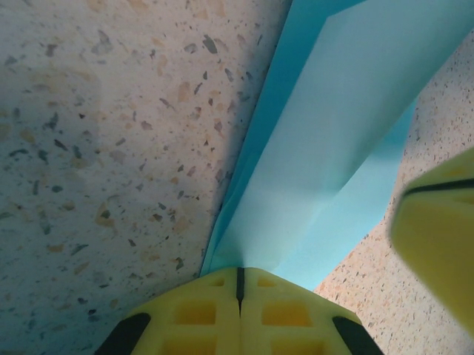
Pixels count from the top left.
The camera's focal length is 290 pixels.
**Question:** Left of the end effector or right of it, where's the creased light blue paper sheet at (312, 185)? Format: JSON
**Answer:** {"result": "right"}

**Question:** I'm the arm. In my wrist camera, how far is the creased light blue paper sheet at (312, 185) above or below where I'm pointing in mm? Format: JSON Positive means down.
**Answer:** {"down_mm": -25}

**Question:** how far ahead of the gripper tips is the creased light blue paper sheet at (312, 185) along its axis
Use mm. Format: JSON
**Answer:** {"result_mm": 20}

